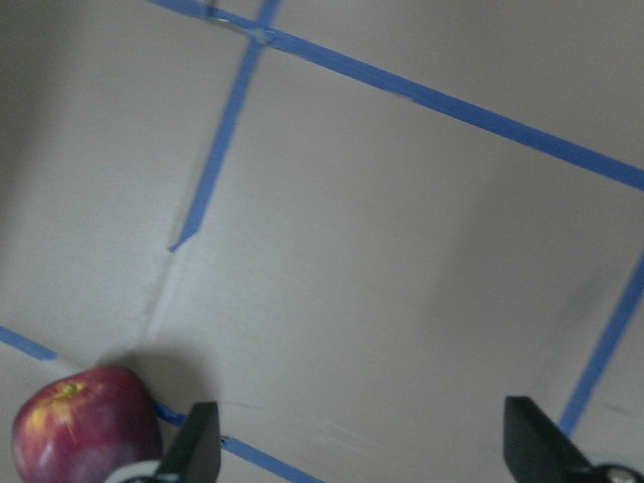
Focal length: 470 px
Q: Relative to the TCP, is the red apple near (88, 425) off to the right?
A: no
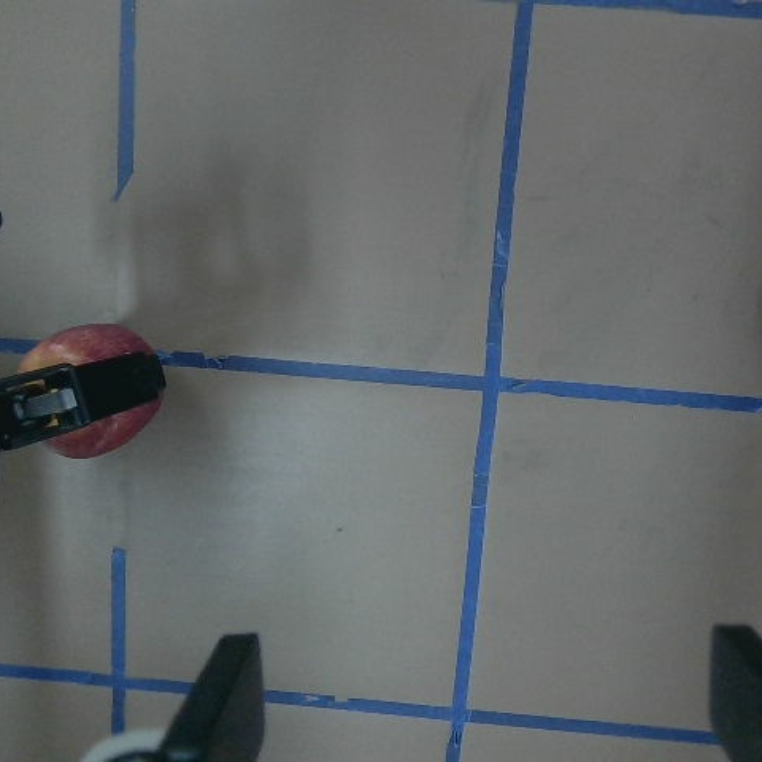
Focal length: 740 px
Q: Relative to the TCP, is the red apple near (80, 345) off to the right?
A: no
